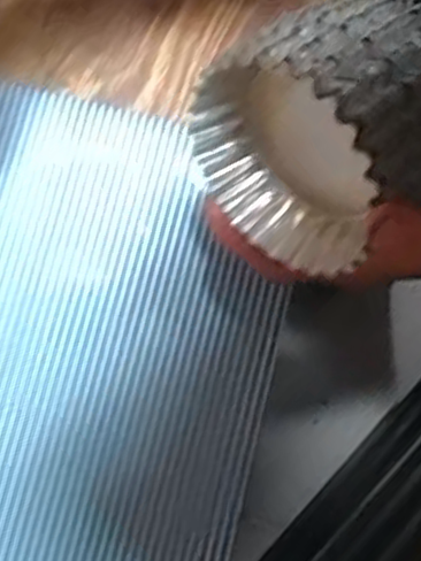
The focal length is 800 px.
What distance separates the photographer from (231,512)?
1.506 feet

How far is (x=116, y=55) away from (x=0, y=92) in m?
0.082

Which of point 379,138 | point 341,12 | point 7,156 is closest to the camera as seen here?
point 379,138

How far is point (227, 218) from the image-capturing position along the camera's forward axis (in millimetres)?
373

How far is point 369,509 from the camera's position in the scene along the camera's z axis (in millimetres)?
853

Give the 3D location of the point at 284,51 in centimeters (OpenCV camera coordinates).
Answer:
(2.9, -8.8, 30.2)

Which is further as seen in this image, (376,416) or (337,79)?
(376,416)

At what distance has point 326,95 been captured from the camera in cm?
28.8

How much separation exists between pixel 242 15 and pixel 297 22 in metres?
0.189

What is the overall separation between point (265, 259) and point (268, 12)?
20.7cm

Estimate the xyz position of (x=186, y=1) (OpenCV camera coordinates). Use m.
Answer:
(-0.015, -0.179, 0.499)

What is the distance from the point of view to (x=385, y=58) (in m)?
0.303

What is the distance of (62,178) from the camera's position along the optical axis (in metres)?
0.465

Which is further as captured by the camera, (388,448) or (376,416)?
(376,416)

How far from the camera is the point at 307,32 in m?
0.310

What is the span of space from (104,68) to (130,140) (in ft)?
0.195

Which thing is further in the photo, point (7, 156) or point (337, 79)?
point (7, 156)

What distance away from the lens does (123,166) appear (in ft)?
1.540

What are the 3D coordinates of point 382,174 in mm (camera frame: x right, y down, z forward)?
(64, -39, 294)

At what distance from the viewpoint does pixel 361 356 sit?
1152 mm

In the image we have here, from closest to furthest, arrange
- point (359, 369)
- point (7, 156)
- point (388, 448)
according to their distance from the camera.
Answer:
point (7, 156) → point (388, 448) → point (359, 369)

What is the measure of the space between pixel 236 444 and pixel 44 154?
0.656 ft

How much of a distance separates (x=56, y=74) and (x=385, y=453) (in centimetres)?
66.8
